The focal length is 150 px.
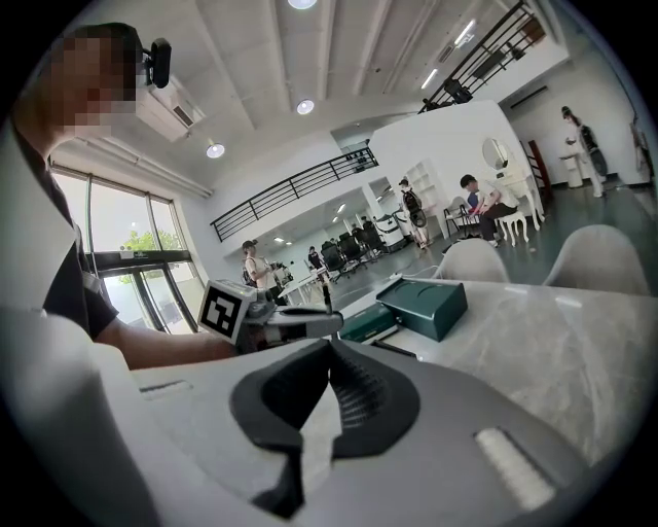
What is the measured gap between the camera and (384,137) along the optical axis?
12.524ft

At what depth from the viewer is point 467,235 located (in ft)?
8.305

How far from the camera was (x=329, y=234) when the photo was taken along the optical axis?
6.952 meters

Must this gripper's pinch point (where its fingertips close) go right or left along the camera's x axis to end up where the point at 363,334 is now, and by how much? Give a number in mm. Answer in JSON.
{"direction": "right", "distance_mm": 99}

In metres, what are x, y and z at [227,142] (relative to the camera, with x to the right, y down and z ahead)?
(-3.559, -4.126, 3.999)

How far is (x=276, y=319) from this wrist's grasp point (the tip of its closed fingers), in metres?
0.117

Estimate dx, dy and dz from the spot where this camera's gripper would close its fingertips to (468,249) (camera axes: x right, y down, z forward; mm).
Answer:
(625, -107, 453)

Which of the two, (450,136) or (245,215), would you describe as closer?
(450,136)

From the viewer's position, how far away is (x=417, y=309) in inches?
14.08

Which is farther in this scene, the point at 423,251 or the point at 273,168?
the point at 273,168

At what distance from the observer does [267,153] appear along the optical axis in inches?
177.84

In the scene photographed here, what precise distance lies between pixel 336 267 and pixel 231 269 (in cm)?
354.3

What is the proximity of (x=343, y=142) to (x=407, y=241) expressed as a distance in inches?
205.58

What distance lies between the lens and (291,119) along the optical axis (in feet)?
14.570

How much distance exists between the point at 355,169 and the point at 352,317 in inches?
233.72

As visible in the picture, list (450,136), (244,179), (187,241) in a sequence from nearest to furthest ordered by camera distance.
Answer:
(450,136)
(187,241)
(244,179)

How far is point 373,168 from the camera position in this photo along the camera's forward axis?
4857 millimetres

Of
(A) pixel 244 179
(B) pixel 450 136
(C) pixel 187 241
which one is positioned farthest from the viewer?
(A) pixel 244 179

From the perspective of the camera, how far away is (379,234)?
4.473 meters

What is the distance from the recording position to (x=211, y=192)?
4.384 m

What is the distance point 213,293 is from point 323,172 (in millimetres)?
5598

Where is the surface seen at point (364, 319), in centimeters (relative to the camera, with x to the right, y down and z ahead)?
(9.8, 16.7, 42.4)

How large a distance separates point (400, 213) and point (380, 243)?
44.52 inches

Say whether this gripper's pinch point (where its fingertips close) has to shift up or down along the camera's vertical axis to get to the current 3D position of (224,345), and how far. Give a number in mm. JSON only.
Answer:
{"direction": "down", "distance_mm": 67}

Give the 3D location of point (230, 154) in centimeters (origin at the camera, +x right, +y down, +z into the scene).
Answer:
(-355.5, -380.8, 432.8)

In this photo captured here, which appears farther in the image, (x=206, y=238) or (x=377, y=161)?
(x=377, y=161)

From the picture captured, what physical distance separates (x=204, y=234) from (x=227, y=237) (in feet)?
2.644
